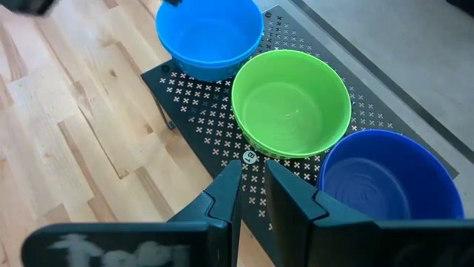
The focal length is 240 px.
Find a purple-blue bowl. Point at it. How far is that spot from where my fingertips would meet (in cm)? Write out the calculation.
Where the fingertips would meet: pixel (258, 173), depth ~ 10.9 cm
Purple-blue bowl: pixel (389, 178), depth ~ 24.7 cm
Ahead = object depth - fingertip depth = 24.7 - 10.9 = 13.8 cm
Right of the fingertips ~ 14.8 cm
Down from the fingertips ~ 2.9 cm
Distance = sqrt(ahead**2 + right**2 + down**2) = sqrt(13.8**2 + 14.8**2 + 2.9**2) = 20.4 cm
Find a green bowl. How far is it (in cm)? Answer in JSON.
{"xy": [291, 101], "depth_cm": 28.7}
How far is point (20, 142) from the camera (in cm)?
40.5
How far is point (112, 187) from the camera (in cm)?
38.7
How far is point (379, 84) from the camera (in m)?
1.583
